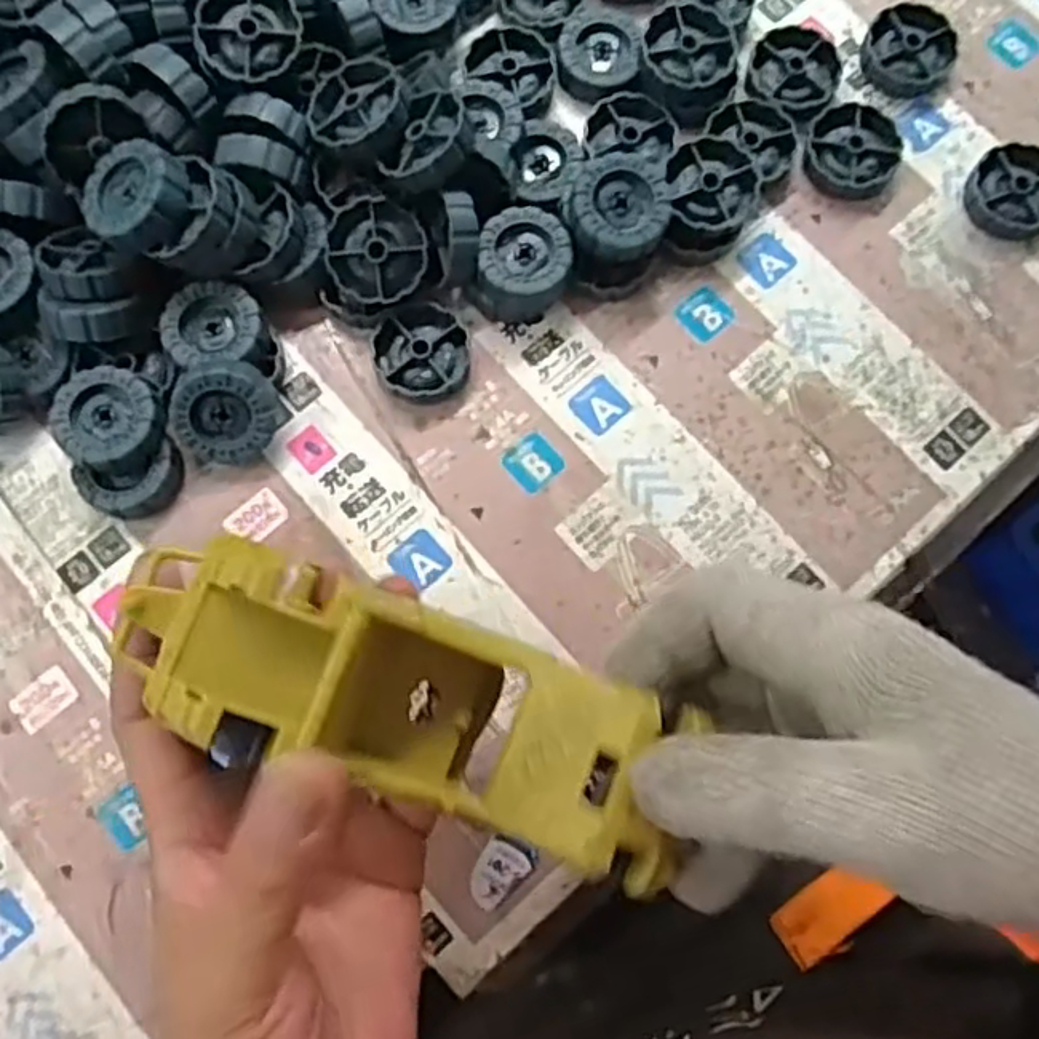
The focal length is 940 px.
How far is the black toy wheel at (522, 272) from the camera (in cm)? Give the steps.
Opposite edges: (522, 207), (522, 323)
Actual size ≈ 4.7 cm
Size in the image = 323 − 207 = 116 px
Distance = focal length × actual size / size in the image = 940 × 4.7 / 116 = 38.1 cm
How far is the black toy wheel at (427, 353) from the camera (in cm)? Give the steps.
Opposite edges: (421, 303), (421, 404)
Actual size ≈ 4.0 cm
Size in the image = 404 − 303 = 101 px
Distance = focal length × actual size / size in the image = 940 × 4.0 / 101 = 37.2 cm
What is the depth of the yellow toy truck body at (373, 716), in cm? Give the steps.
Opposite edges: (114, 634), (675, 843)
Actual size ≈ 17.3 cm
Size in the image = √((675 − 114)² + (843 − 634)²) = 599 px
Distance = focal length × actual size / size in the image = 940 × 17.3 / 599 = 27.1 cm
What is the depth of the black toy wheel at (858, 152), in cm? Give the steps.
Opposite edges: (802, 153), (902, 153)
Actual size ≈ 4.2 cm
Size in the image = 902 − 802 = 100 px
Distance = focal length × actual size / size in the image = 940 × 4.2 / 100 = 39.5 cm
